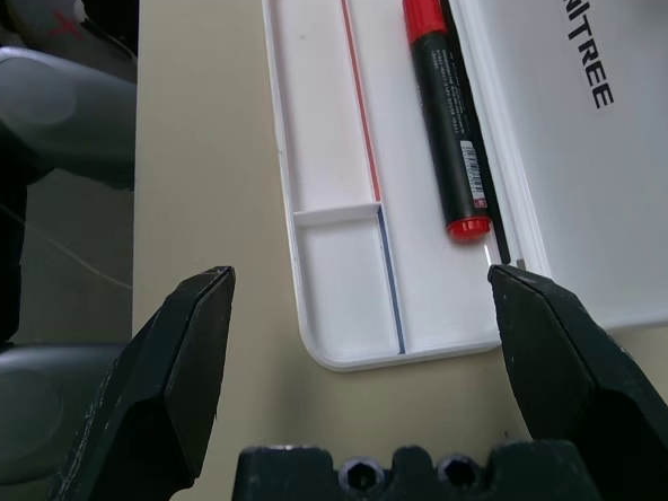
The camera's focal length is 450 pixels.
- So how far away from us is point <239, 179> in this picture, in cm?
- 19.8 cm
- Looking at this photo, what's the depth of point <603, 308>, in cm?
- 13.9 cm
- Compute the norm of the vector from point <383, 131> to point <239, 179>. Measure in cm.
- 6.8 cm
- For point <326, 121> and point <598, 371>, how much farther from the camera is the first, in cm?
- 12.4 cm
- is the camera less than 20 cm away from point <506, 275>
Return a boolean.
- True
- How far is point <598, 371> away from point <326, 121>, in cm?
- 15.6 cm
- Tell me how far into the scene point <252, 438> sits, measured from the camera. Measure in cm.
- 16.7 cm
